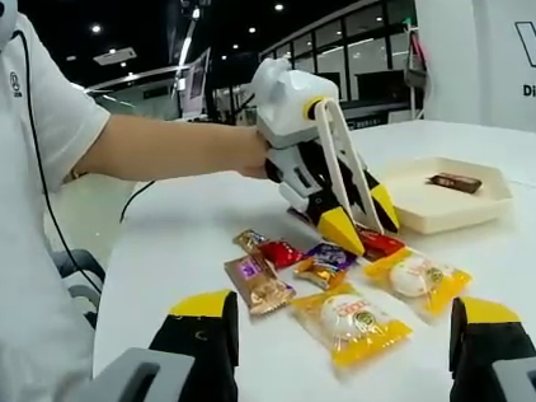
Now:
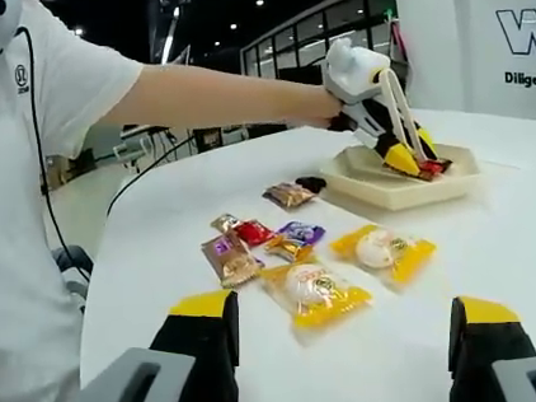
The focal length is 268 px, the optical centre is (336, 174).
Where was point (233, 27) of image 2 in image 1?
[251, 30]
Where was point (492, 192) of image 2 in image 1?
[521, 216]
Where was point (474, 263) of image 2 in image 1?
[508, 294]
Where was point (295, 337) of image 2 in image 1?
[334, 375]
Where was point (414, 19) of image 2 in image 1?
[433, 29]
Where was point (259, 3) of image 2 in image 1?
[278, 8]
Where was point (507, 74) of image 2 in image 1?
[526, 87]
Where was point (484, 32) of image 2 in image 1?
[503, 44]
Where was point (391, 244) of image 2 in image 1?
[427, 274]
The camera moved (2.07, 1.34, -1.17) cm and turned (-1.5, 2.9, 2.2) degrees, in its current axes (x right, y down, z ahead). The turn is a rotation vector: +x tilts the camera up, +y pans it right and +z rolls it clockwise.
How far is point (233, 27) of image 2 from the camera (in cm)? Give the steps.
Same point in image 1: (251, 30)
Lens distortion: too large to triangulate
Depth ≈ 440.5 cm
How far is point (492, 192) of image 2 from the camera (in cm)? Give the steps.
Same point in image 1: (521, 216)
Lens distortion: too large to triangulate
Depth ≈ 29.4 cm
